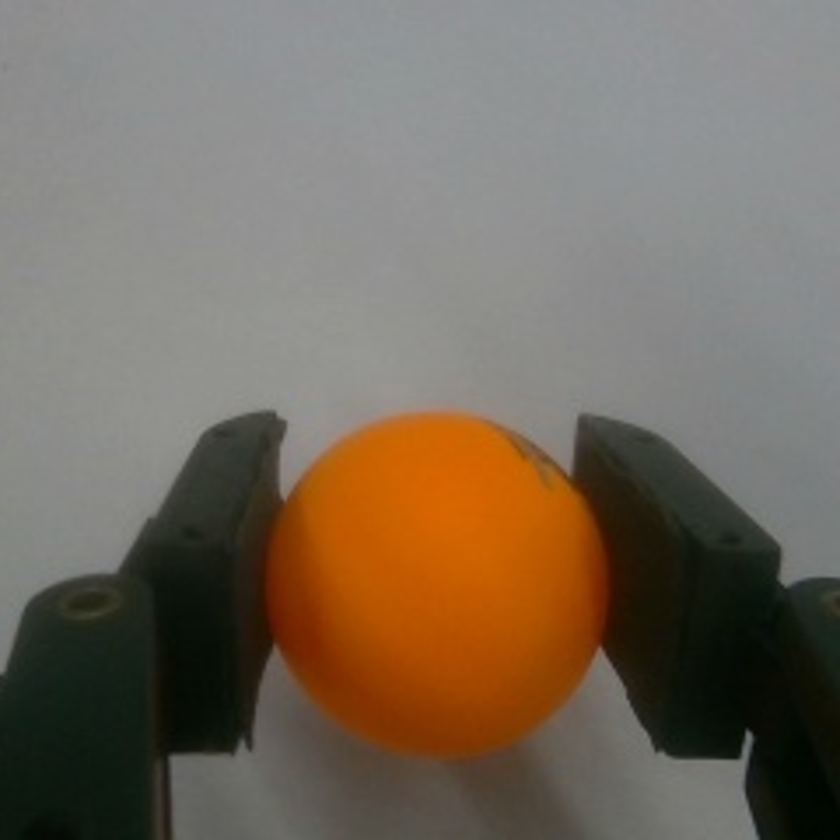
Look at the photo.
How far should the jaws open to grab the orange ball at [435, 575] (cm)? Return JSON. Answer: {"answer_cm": 3.6}
